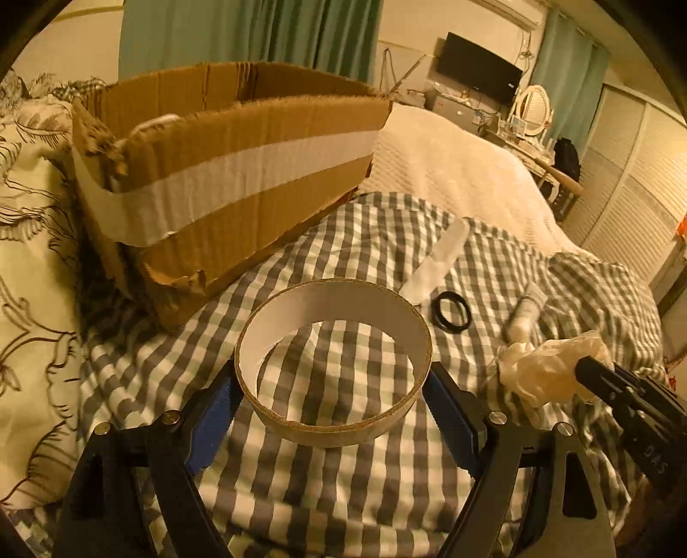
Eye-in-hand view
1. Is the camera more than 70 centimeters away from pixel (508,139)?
yes
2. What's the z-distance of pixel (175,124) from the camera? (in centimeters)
approximately 7.0 centimeters
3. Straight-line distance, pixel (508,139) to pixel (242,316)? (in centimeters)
approximately 238.9 centimeters
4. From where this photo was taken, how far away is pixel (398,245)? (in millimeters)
approximately 252 millimeters
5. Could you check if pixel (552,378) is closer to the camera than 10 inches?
yes
